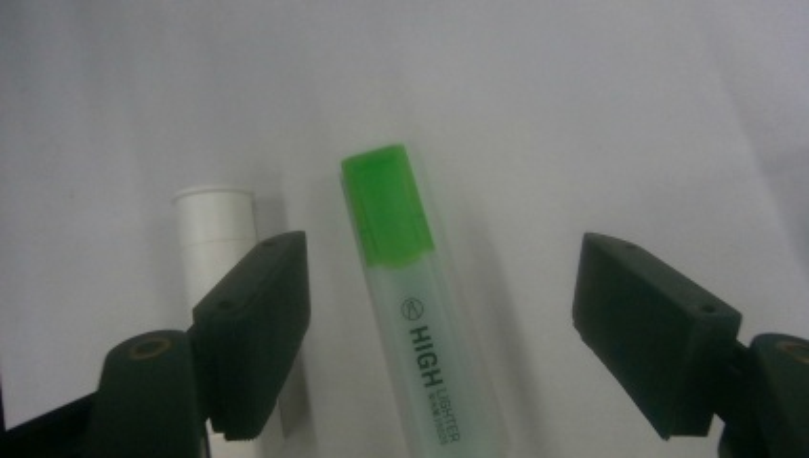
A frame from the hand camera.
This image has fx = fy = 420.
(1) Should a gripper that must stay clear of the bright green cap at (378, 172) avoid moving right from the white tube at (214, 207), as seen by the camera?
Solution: Yes.
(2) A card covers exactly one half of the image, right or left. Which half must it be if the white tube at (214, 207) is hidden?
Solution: Left.
